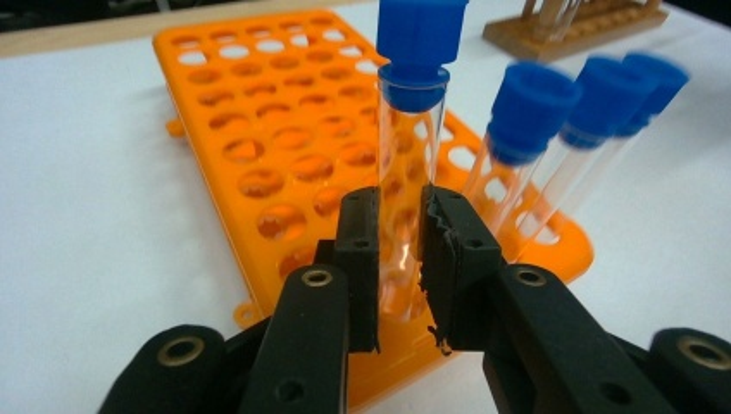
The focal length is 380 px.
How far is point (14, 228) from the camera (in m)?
0.184
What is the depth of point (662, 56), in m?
0.384
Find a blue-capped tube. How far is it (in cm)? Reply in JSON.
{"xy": [419, 25], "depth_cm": 6.0}
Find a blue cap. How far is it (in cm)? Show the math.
Position in the image: (538, 94)
Endpoints: (506, 163), (549, 70)
Size in pixels = √((549 − 506)² + (163 − 70)²) = 102 px
Actual size ≈ 2.2 cm
Distance = focal length × actual size / size in pixels = 380 × 2.2 / 102 = 8.2 cm
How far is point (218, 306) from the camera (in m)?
0.166
